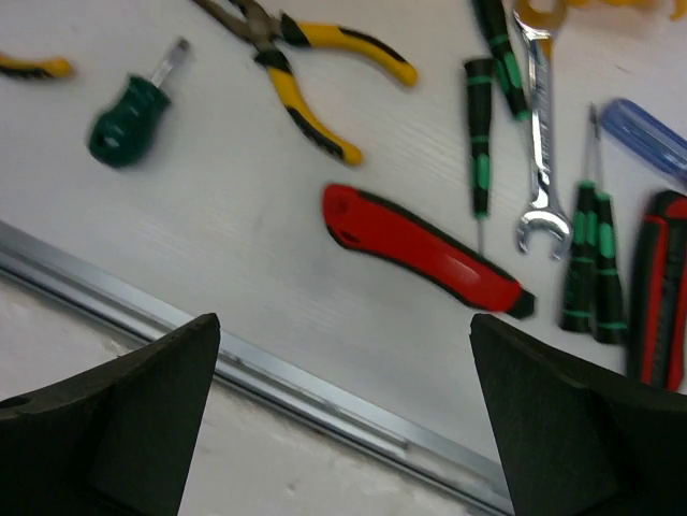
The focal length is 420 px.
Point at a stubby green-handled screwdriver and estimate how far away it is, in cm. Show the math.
Pixel: (120, 140)
Endpoints: (103, 163), (185, 39)
Span in pixels = √((185 - 103)² + (163 - 39)²) = 149 px
Actual span ≈ 9.8 cm
Distance = focal length × actual span / span in pixels = 420 × 9.8 / 149 = 27.6 cm
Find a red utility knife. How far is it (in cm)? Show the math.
Pixel: (366, 223)
Endpoints: (322, 203), (533, 302)
Span in pixels = √((533 - 322)² + (302 - 203)²) = 233 px
Actual span ≈ 15.3 cm
Distance = focal length × actual span / span in pixels = 420 × 15.3 / 233 = 27.6 cm
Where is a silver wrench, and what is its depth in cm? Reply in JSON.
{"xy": [544, 214], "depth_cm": 27.6}
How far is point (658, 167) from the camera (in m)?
0.266
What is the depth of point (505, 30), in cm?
25.6
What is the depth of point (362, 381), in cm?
29.8
